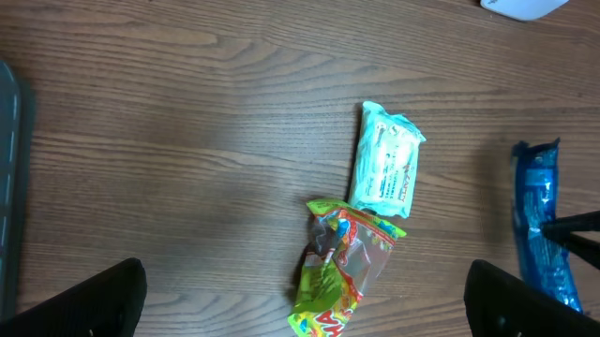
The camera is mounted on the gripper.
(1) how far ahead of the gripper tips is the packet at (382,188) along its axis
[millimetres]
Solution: 226
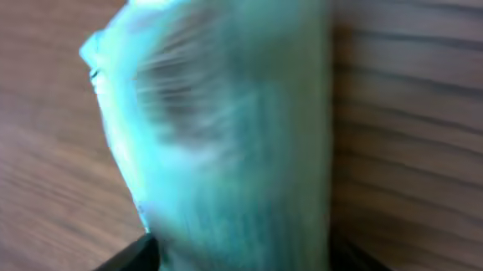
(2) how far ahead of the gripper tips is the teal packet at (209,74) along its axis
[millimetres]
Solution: 6
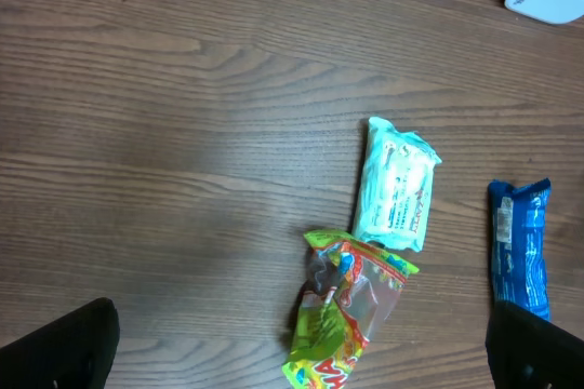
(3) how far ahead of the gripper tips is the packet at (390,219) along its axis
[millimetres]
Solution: 225
